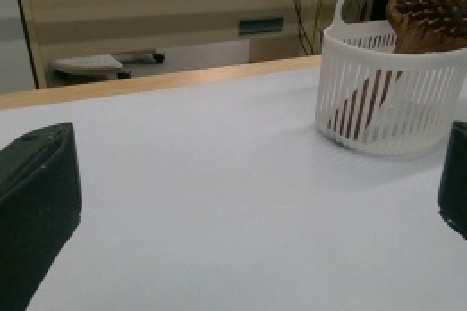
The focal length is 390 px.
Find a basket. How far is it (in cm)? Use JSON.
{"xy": [389, 92], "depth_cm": 31.2}
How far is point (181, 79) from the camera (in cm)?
52.4
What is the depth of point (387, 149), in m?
0.34
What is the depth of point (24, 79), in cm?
133.5
